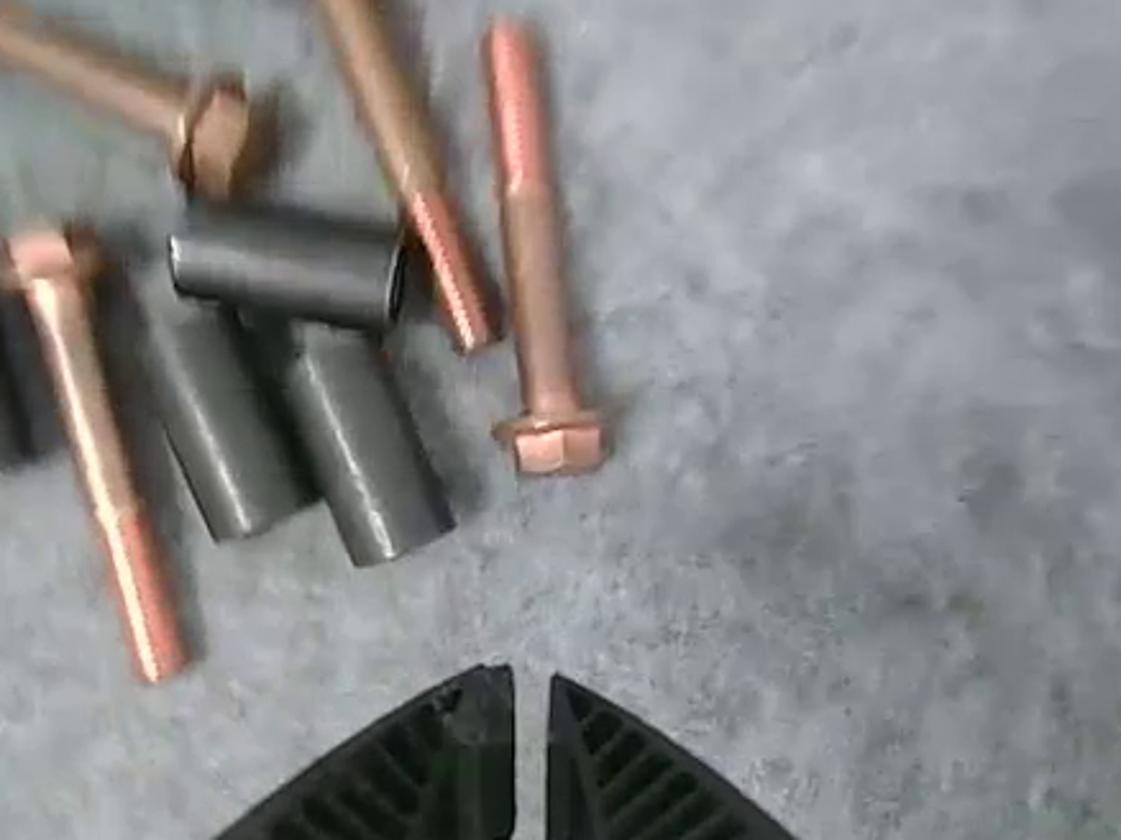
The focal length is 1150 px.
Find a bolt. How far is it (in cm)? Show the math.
Location: (531, 244)
Opposite edges: (538, 46), (553, 476)
Size in pixels = √((553 - 538)² + (476 - 46)²) = 430 px
Physical size ≈ 7.6 cm
Depth = focal length × physical size / size in pixels = 1150 × 7.6 / 430 = 20.3 cm
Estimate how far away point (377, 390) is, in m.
0.185
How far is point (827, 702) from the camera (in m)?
0.206
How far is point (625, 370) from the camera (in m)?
0.201
